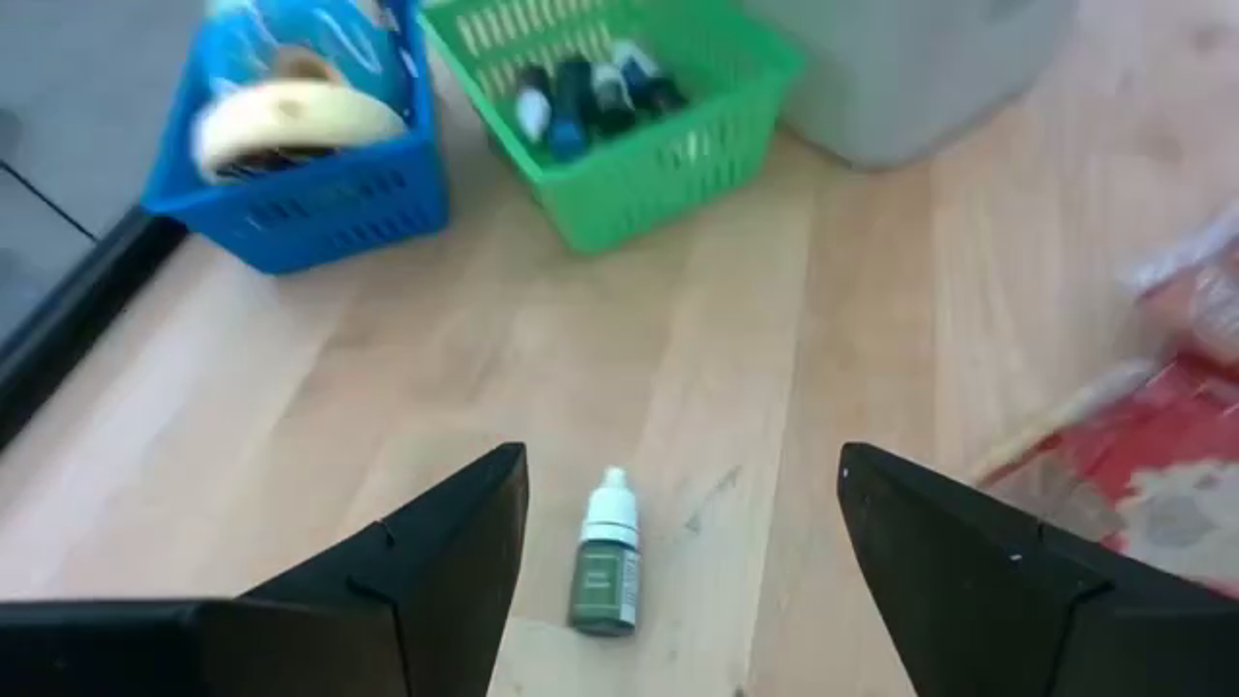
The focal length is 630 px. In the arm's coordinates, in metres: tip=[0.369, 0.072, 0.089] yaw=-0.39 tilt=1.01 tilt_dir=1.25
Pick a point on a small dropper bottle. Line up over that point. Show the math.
Small dropper bottle: pixel (604, 568)
Where the gripper would land: (698, 613)
Gap right in the image ≈ -0.026 m
Gap up in the image ≈ 0.008 m
Image right, in the arm's axes = (cos(yaw), sin(yaw)) = (cos(-0.39), sin(-0.39)) = (0.925, -0.380)
Image up, in the arm's axes = (-sin(yaw), cos(yaw)) = (0.380, 0.925)
Move = gap right × image right + gap up × image up = -0.026 × (0.925, -0.380) + 0.008 × (0.380, 0.925) = (-0.021, 0.017) m
Target = tip + move = (0.369, 0.072) + (-0.021, 0.017) = (0.348, 0.089) m
Length of the move = √((-0.021)² + 0.017²) = 0.027 m
Lined up already (within 0.02 m)? 0.027 ≥ 0.02, so no
